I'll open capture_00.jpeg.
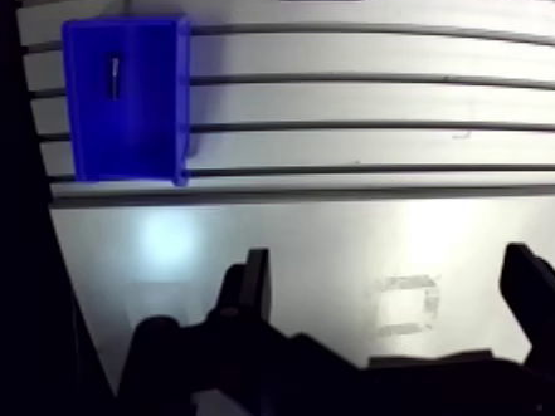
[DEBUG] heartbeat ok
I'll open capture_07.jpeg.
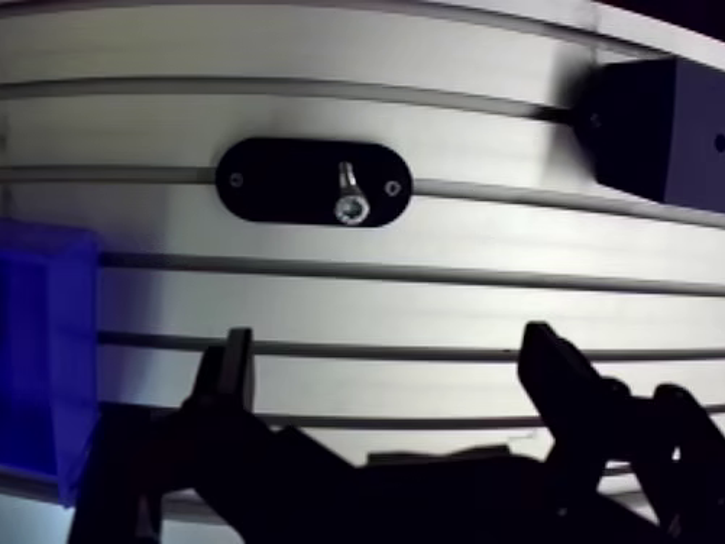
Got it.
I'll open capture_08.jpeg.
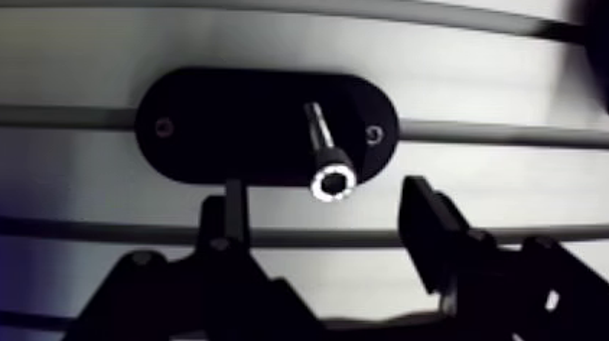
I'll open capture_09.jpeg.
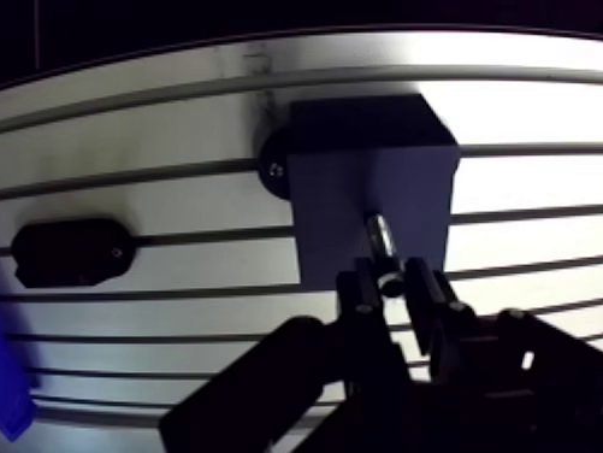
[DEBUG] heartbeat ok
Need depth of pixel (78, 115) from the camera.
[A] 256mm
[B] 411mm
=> [A]
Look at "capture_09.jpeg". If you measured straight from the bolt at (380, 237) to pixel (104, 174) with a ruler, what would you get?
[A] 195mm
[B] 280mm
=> [A]
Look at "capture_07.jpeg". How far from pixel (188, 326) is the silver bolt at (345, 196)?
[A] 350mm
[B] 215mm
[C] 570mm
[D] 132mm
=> [D]
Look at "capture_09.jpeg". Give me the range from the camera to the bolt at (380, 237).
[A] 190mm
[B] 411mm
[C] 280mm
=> [A]
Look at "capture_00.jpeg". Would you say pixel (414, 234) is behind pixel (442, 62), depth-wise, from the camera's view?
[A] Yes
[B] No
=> [A]
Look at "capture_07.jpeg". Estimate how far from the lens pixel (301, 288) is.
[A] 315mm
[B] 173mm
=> [A]
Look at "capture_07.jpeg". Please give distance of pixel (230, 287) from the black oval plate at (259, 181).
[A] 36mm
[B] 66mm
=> [B]
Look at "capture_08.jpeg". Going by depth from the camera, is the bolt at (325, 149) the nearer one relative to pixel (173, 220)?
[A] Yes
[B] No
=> [A]
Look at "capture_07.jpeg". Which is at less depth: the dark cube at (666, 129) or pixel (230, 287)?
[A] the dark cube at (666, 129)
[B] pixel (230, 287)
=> [A]
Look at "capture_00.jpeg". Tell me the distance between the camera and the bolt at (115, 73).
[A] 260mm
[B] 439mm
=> [B]
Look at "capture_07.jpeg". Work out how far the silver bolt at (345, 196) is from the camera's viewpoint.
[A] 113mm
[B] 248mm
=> [B]
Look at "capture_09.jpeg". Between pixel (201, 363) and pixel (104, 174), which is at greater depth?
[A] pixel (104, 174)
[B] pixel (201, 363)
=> [B]
